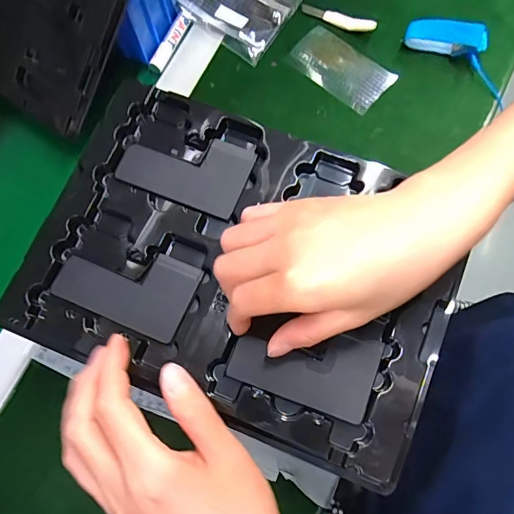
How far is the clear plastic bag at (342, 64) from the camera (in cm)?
45.7
